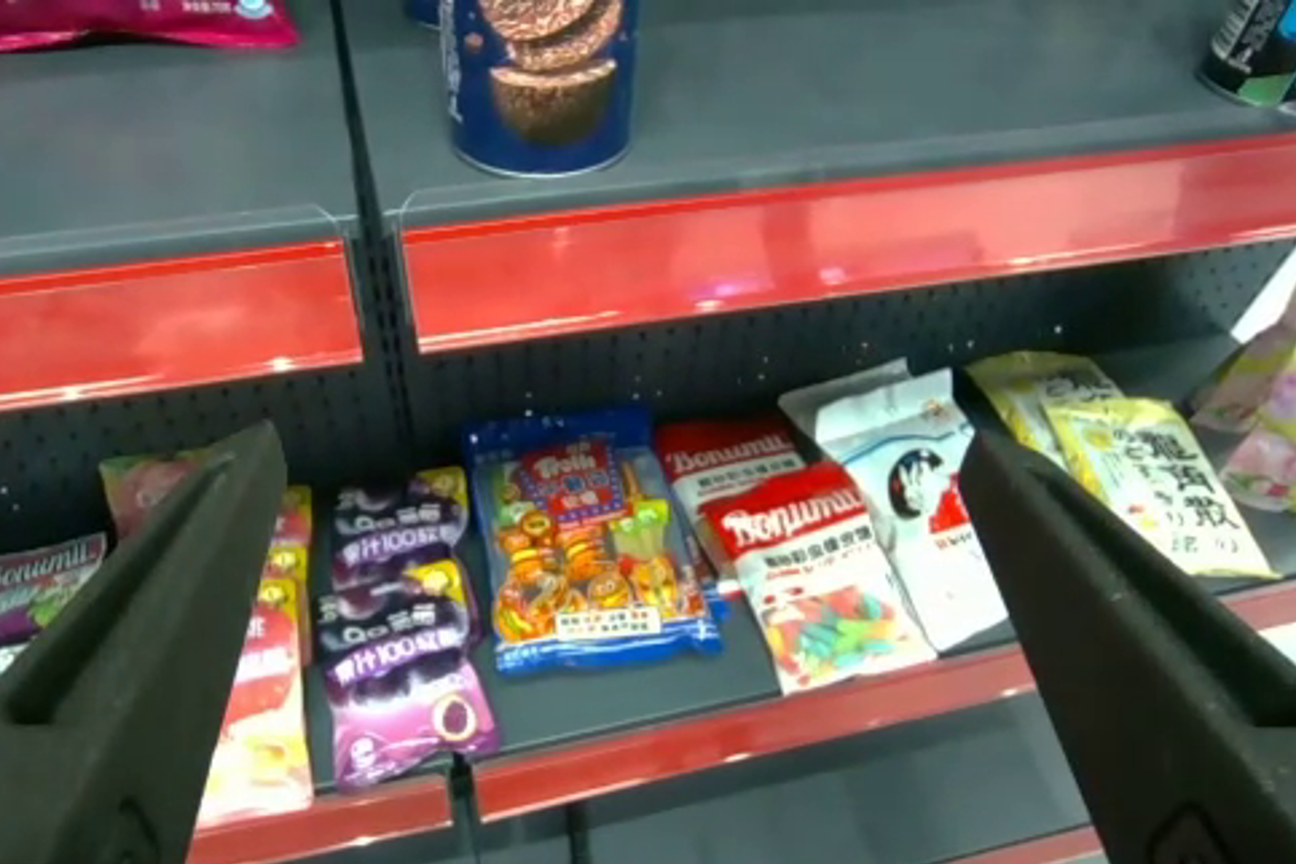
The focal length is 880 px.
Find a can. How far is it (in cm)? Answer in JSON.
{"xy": [537, 52], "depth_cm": 27.2}
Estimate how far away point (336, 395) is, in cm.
72.2
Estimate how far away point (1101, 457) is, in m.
0.787
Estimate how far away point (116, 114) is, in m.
0.339
